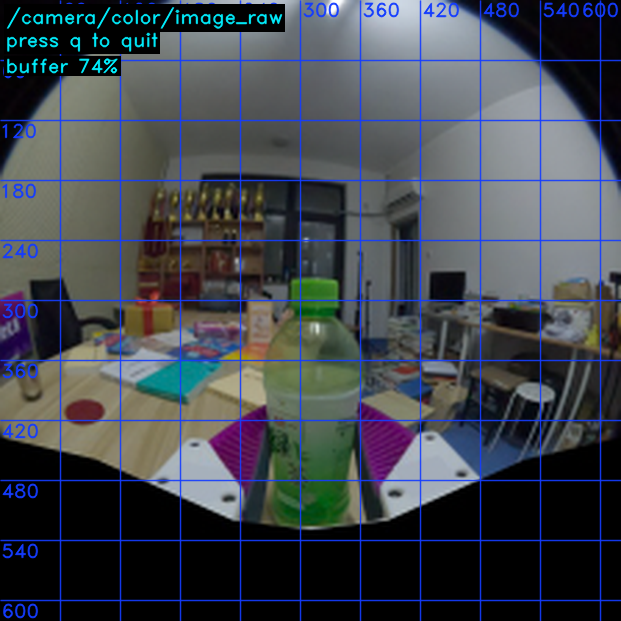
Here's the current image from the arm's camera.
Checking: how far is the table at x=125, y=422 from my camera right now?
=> The camera is 0.25 meters from the table at x=125, y=422.
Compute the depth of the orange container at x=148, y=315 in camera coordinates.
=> It's roughly 0.73 meters from the lens.
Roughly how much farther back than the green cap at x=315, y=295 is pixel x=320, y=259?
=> Estimated 3.60 meters.
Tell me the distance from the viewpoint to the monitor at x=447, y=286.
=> The depth is 2.39 meters.
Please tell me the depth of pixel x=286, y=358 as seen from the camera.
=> The depth is 0.11 meters.
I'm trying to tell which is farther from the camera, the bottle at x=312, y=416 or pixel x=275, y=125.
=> Pixel x=275, y=125 is further.
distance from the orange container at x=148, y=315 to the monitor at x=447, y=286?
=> Close to 2.69 meters.
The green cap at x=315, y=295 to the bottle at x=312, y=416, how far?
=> I'd say 0.06 meters.
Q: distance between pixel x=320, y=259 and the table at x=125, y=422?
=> Just about 3.61 meters.
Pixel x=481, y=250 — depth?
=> Close to 1.92 meters.
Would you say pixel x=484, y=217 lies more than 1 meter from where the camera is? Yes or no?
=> Yes
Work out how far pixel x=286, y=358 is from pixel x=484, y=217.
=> Approximately 2.60 meters.
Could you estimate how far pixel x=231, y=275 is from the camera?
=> Estimated at 3.21 meters.
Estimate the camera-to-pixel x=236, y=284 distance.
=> Maybe 3.12 meters.
